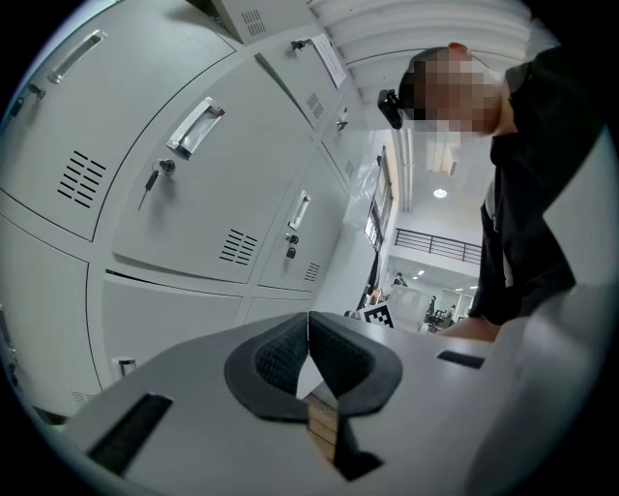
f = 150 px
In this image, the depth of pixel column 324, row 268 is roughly 572 millimetres.
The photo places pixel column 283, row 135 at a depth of 289 millimetres.
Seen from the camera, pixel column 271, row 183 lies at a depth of 300 millimetres.
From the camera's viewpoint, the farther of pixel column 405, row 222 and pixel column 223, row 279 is pixel column 405, row 222.
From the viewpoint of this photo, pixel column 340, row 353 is 72 millimetres away.
